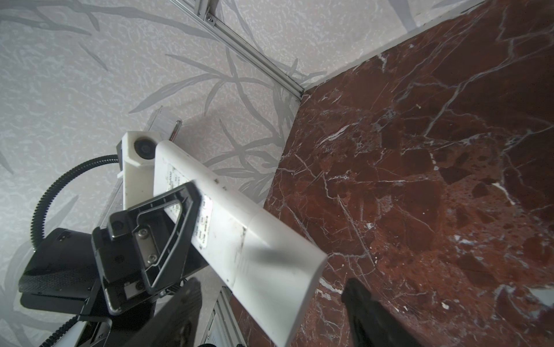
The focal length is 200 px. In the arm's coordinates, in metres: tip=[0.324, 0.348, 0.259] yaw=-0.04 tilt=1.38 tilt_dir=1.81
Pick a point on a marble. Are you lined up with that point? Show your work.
Marble: pixel (414, 177)
Going straight down, the gripper lands at: (269, 286)
Offset right in the picture ~ 0.035 m
Offset up in the picture ~ 0.169 m
Picture right, in the arm's axes = (cos(yaw), sin(yaw)) = (cos(-0.04), sin(-0.04)) = (0.999, -0.040)
Picture up, in the arm's axes = (-sin(yaw), cos(yaw)) = (0.040, 0.999)
Move = offset right * picture right + offset up * picture up = 0.035 * (0.999, -0.040) + 0.169 * (0.040, 0.999) = (0.042, 0.167) m
Target = tip + move = (0.324, 0.348) + (0.042, 0.167) = (0.366, 0.515) m
Distance to move = sqrt(0.042**2 + 0.167**2) = 0.172 m
Lined up (within 0.02 m)? 0.172 >= 0.02, so no
